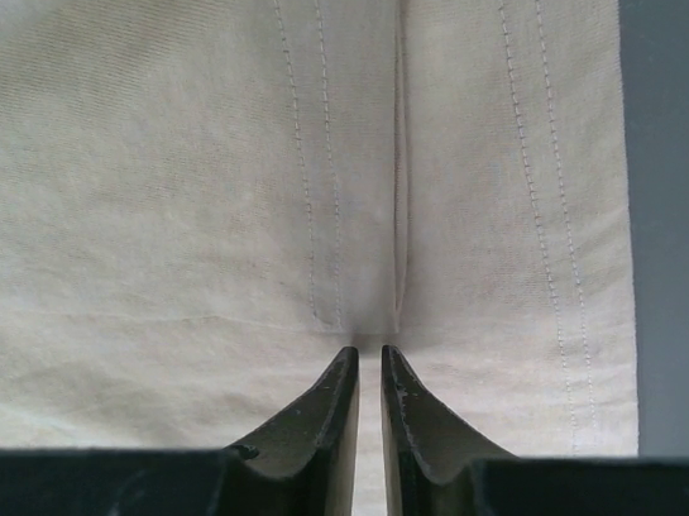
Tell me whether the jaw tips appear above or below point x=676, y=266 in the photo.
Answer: Below.
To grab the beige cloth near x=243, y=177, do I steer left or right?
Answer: Left.
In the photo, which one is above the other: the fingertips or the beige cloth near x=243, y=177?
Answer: The beige cloth near x=243, y=177.
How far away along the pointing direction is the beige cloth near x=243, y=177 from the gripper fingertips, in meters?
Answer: 0.014 meters.
